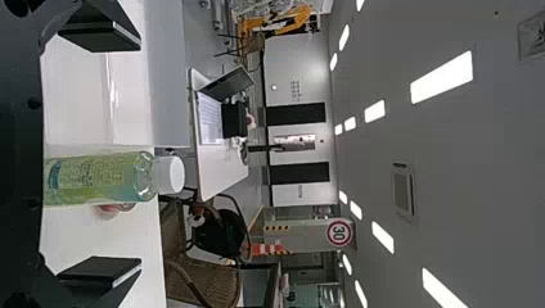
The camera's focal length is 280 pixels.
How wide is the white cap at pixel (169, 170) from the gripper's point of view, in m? 0.035m
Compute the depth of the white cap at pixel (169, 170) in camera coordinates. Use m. 0.278m
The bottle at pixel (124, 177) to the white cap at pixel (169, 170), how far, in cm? 4.3cm
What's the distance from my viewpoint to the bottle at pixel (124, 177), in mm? 270mm
